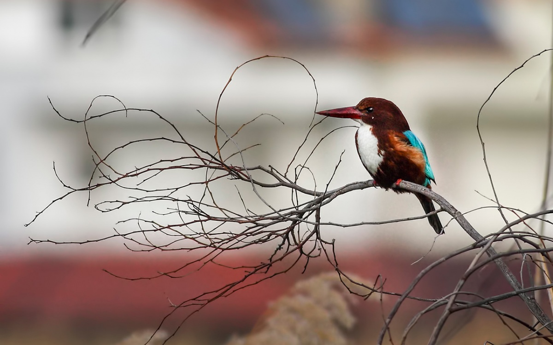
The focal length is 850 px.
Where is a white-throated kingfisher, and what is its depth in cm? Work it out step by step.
Position in the image: (390, 148)
Edges: (357, 104), (443, 232)
Size in the image = √((443 − 357)² + (232 − 104)²) = 154 px
Physical size ≈ 21.0 cm
Distance = focal length × physical size / size in the image = 850 × 21.0 / 154 = 115.9 cm
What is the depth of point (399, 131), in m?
1.155
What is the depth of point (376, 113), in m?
1.152
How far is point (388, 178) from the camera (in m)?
1.145
